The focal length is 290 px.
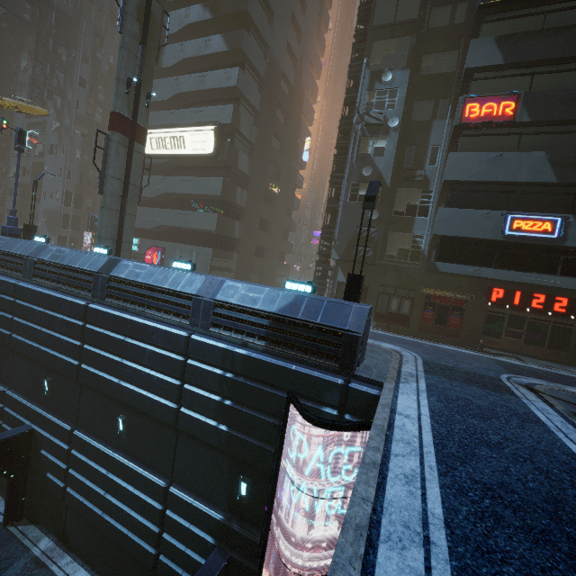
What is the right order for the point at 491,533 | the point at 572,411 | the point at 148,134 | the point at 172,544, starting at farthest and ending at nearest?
the point at 148,134
the point at 172,544
the point at 572,411
the point at 491,533

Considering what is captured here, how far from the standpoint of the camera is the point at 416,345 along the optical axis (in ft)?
49.0

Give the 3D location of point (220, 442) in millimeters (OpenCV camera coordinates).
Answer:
(-2391, 5431, 10133)

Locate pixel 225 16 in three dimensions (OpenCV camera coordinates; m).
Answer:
(-5.30, -22.98, 24.39)

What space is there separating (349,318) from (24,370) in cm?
1753

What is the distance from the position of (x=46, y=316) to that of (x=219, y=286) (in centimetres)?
980

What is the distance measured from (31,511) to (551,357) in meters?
29.7

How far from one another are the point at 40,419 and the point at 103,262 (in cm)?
858

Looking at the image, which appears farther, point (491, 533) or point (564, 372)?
point (564, 372)

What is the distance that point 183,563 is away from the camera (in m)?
10.8

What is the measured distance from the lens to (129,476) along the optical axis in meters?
11.9

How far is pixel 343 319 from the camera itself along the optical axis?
30.0ft

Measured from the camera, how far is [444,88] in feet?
61.1

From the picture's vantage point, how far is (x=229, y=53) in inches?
962

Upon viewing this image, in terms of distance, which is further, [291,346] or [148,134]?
[148,134]

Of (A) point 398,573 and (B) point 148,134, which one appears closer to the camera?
(A) point 398,573

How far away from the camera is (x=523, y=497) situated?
4.30 meters

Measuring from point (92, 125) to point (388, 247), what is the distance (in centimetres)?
4344

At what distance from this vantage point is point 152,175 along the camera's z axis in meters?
29.3

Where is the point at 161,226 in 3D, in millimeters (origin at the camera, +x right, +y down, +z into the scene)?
(-12006, -5853, 27344)

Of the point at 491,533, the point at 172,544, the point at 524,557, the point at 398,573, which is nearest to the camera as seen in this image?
the point at 398,573

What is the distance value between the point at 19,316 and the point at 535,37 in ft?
98.9

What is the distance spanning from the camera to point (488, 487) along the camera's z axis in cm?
440
